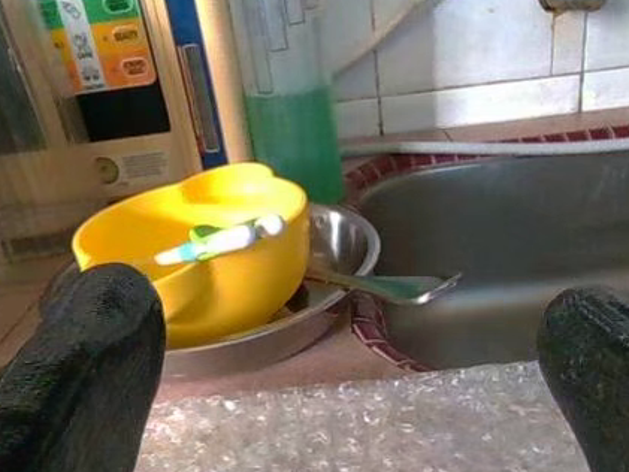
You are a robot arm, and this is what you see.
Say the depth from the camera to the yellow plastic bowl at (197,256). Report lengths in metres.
0.230 metres or so.

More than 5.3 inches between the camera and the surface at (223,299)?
Yes

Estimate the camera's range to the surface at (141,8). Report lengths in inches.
It's about 15.2 inches away.

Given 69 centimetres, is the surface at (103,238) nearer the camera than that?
Yes

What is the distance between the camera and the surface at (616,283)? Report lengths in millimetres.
Roughly 557 millimetres.

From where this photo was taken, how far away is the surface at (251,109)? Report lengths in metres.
Approximately 0.411 metres.

